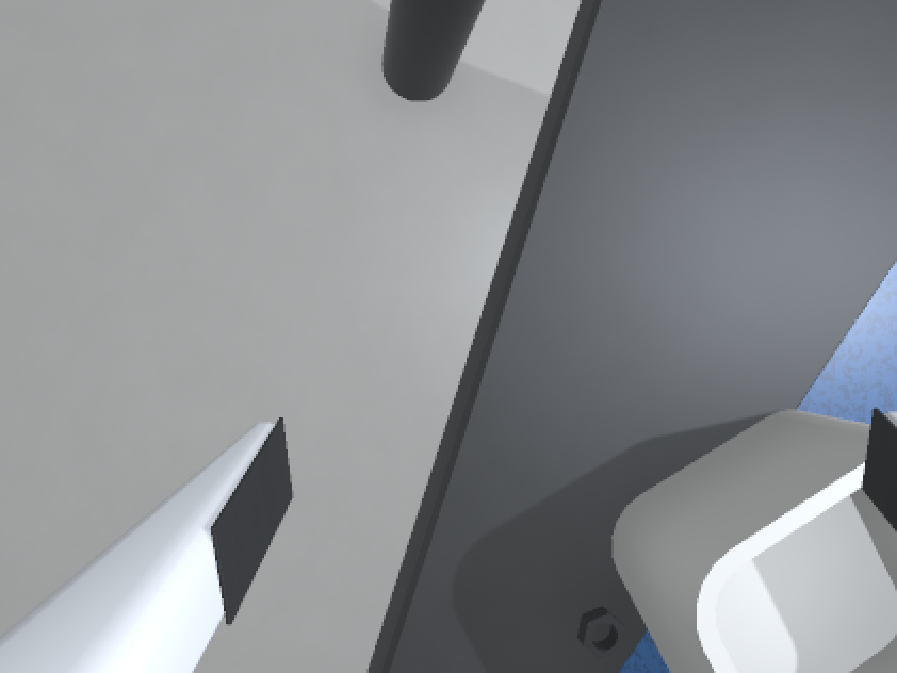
Work out how the tool tip must move in its own frame to touch the bin seen at 808,593. (in m) Just the number. Use signs: + is right and down and forward.

(+0.091, +0.111, +0.102)

my fingertips and the point at 565,544: how far apart, in m? Just the number.

0.129

